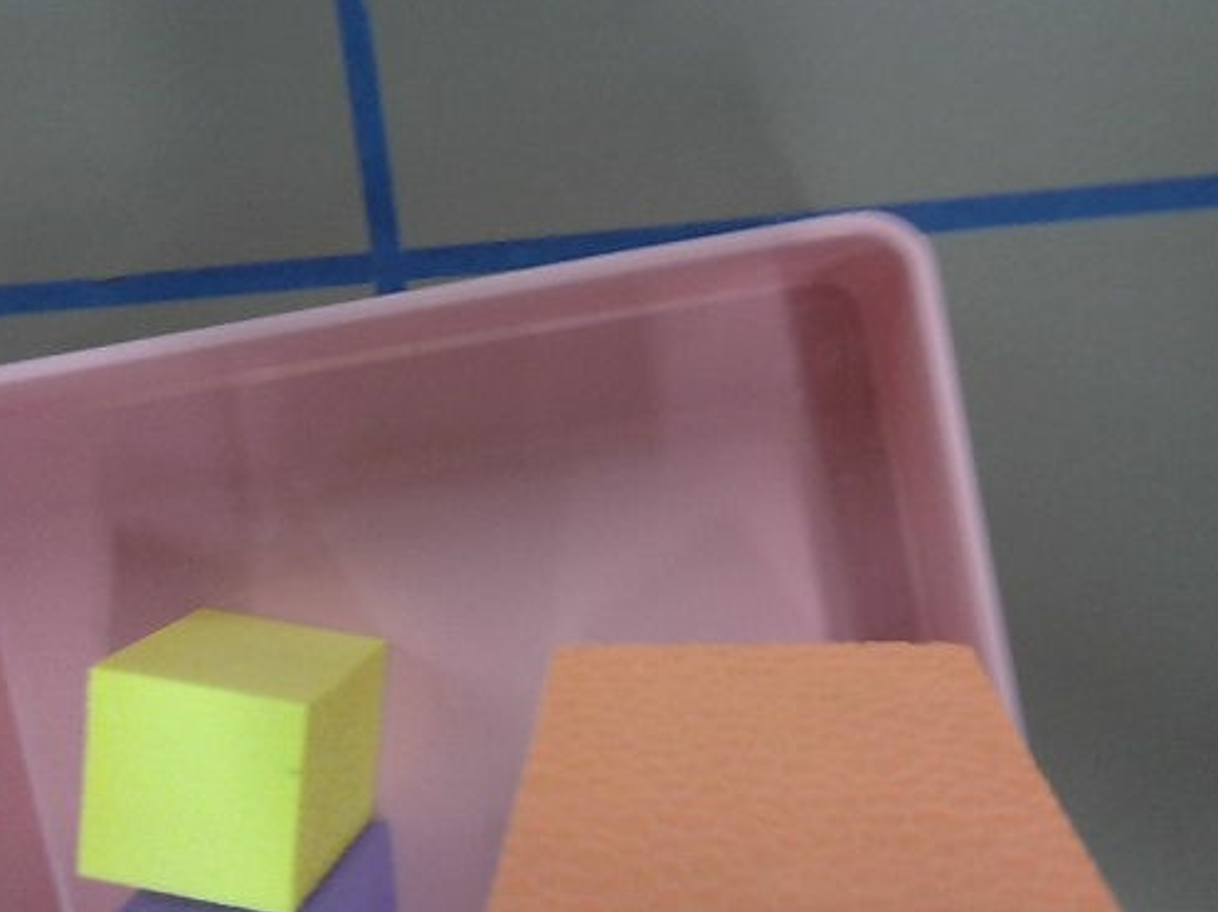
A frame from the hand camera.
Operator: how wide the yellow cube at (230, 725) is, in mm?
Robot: 85 millimetres
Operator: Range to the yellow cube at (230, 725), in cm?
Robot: 29.4 centimetres
